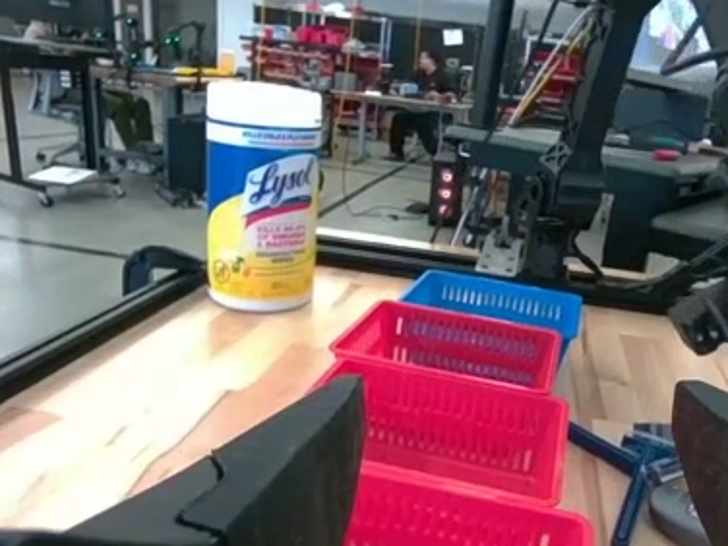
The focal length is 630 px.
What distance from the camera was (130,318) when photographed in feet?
1.722

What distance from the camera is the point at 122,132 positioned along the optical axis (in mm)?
3858

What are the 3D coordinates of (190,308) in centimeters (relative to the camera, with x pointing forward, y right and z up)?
(55.3, -14.2, -3.1)

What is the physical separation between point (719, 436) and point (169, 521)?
7.3 cm

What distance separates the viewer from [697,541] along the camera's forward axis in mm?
302

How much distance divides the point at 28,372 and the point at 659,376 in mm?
471

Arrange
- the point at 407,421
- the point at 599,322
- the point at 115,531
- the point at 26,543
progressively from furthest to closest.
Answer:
the point at 599,322 → the point at 407,421 → the point at 115,531 → the point at 26,543

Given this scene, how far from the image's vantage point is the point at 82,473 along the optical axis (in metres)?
0.349

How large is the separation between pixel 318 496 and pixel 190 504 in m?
0.022

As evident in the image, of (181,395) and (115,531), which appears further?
(181,395)

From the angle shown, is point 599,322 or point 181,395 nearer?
point 181,395

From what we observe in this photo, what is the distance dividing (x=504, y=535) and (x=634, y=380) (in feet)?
0.953

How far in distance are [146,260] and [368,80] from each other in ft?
11.493

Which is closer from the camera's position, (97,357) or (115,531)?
(115,531)

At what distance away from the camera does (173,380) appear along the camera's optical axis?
437 millimetres

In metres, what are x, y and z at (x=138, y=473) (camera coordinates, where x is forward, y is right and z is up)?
(0.356, -0.119, -0.108)

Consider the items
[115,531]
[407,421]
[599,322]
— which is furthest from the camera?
[599,322]

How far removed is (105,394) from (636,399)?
0.379 m

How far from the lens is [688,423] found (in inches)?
3.68

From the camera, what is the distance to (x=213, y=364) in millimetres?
458

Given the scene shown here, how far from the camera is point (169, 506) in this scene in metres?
0.066

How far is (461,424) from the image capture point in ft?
1.185

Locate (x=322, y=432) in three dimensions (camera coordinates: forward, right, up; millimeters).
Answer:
(85, -5, -21)
